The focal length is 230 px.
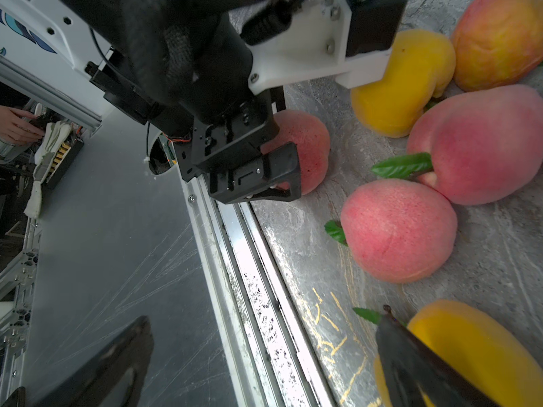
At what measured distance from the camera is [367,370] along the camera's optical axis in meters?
0.187

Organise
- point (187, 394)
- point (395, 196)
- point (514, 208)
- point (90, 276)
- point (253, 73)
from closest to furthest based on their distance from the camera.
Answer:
point (253, 73) < point (395, 196) < point (514, 208) < point (187, 394) < point (90, 276)

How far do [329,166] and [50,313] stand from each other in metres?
0.548

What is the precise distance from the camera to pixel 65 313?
0.392 m

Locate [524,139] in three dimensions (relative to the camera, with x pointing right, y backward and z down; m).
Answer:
(0.143, -0.131, -0.034)

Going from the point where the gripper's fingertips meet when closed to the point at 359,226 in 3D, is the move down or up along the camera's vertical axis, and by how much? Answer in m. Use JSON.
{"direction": "up", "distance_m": 0.034}

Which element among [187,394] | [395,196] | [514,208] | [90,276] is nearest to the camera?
[395,196]

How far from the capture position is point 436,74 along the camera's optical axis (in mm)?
177

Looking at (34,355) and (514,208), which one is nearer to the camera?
(514,208)

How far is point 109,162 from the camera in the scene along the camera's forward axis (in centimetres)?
48.6

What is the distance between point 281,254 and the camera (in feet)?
0.823

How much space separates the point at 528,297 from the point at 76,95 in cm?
81.8

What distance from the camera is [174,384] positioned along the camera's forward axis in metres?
0.258

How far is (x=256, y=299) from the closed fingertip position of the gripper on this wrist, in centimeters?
16.0

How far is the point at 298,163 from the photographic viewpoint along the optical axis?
0.461 ft

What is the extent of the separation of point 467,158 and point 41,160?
2.845ft

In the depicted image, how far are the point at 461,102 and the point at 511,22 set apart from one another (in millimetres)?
72

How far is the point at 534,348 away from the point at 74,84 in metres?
0.825

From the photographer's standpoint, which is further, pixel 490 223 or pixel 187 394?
pixel 187 394

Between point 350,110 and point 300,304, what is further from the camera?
point 350,110

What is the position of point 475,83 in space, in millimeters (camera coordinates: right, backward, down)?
(172, -193, -94)

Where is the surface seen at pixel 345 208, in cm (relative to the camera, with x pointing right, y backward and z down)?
(5.7, -17.8, 0.4)

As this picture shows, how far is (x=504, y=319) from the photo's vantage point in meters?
0.163

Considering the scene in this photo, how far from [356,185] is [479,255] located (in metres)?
0.107

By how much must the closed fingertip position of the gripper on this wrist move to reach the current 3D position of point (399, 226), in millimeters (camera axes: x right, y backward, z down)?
(83, -50, -35)

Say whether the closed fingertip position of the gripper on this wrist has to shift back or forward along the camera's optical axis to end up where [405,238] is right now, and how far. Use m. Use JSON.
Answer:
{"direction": "forward", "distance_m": 0.049}

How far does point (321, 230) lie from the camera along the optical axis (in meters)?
0.239
